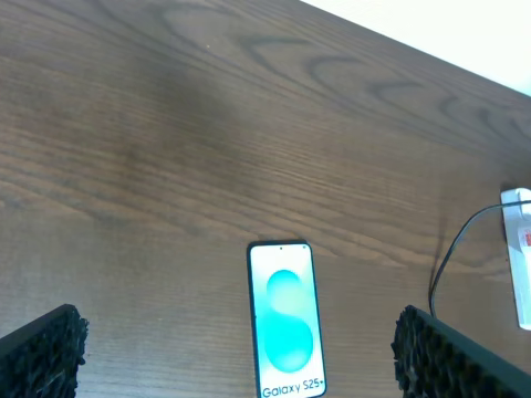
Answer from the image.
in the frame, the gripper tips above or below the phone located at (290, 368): above
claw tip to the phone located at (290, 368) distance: 30 cm
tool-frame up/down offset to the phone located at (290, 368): down: 24 cm
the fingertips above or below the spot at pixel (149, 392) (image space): above
